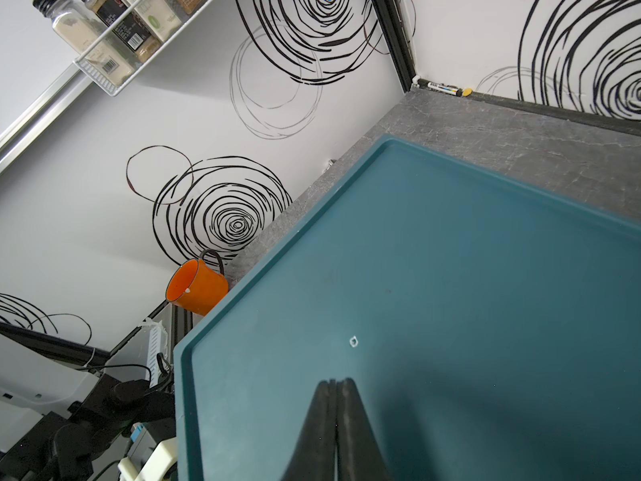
How far is the surface at <484, 247> from me, looking through this camera in m?
Approx. 0.114 m.

How far is the surface at <51, 107> from me, looking through this camera in m?
Approx. 0.447 m.

How far is the surface at <611, 322> from me, looking through this camera in m?
Approx. 0.083 m.

How far is the surface at <525, 166> from me, looking through this camera in m?
Approx. 0.355 m.

